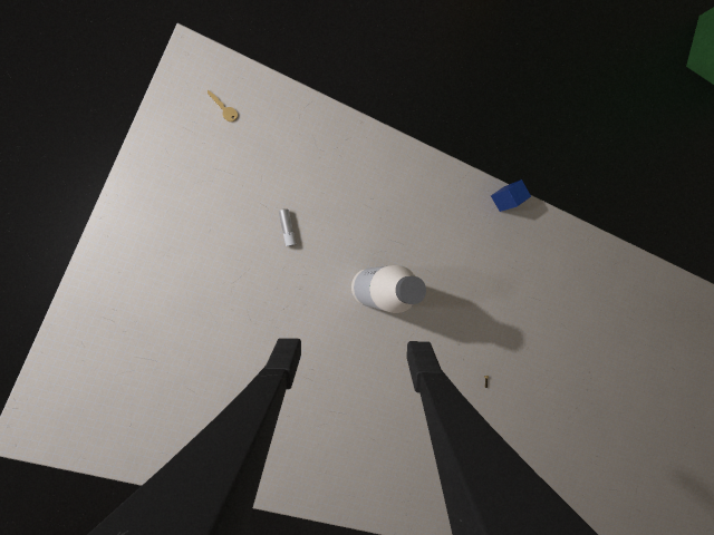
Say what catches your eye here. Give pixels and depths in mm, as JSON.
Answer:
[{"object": "bottle", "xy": [388, 288], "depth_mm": 405}, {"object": "key", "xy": [227, 110], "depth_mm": 492}, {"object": "block", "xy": [511, 195], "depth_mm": 552}, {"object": "battery", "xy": [287, 227], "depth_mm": 496}]

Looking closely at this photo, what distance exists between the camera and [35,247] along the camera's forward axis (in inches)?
48.37

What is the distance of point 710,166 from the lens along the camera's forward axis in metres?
2.031

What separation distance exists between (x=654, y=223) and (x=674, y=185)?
10.15 inches

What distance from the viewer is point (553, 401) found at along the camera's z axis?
0.612 metres

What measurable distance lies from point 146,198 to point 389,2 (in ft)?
5.223

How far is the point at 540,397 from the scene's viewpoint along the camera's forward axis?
60.5 cm

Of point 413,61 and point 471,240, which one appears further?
point 413,61

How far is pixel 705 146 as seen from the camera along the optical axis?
2.027m

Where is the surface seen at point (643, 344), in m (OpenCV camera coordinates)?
(0.521, 0.141, 0.663)

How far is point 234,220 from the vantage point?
1.619 feet

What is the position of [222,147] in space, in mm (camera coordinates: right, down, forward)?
(-182, -162, 492)

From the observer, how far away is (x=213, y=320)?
483 mm

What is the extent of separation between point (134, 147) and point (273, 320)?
0.285 m

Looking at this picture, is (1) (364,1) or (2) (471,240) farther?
(1) (364,1)

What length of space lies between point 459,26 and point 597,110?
2.733 ft

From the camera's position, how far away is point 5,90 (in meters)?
1.221

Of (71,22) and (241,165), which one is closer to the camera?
(241,165)
